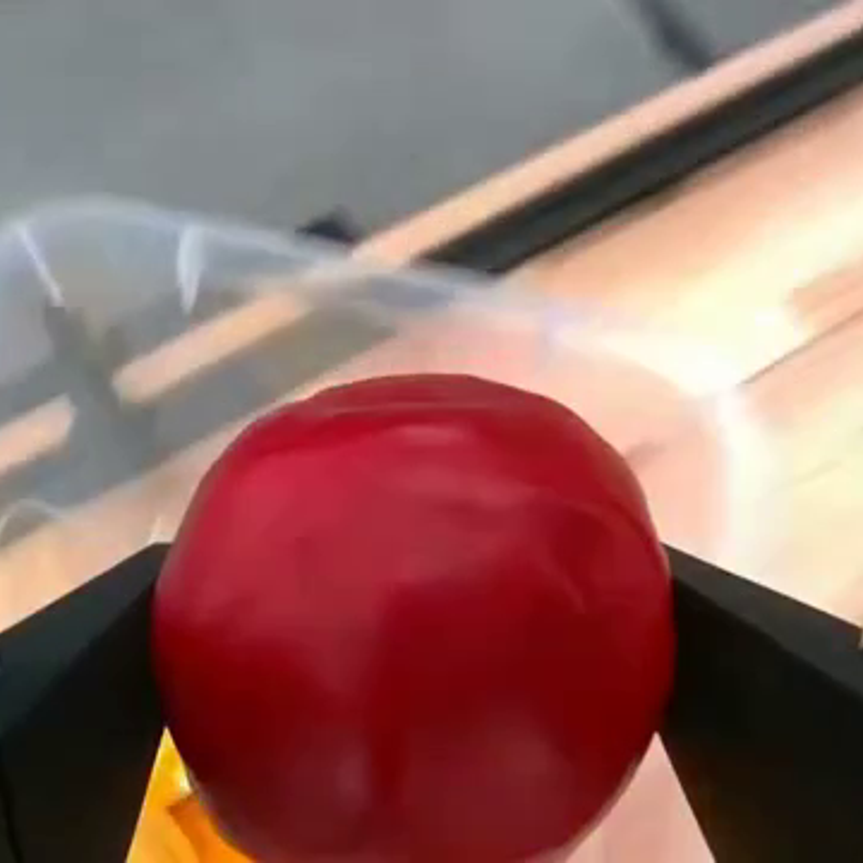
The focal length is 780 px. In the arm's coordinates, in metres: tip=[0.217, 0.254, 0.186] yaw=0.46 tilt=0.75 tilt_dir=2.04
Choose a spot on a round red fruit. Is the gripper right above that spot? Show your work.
Round red fruit: pixel (411, 610)
Spot straight below the gripper: (409, 575)
Offset right in the picture ≈ -0.003 m
Offset up in the picture ≈ -0.012 m
Picture right, in the arm's axes = (cos(yaw), sin(yaw)) = (cos(0.46), sin(0.46)) = (0.896, 0.444)
Picture up, in the arm's axes = (-sin(yaw), cos(yaw)) = (-0.444, 0.896)
Move = offset right × picture right + offset up × picture up = -0.003 × (0.896, 0.444) + (-0.012) × (-0.444, 0.896) = (0.003, -0.012) m
Goal = tip + move = (0.217, 0.254) + (0.003, -0.012) = (0.220, 0.242) m
Length of the move = √(0.003² + (-0.012)²) = 0.012 m
Lined up (within 0.02 m)? 0.012 < 0.02, so yes
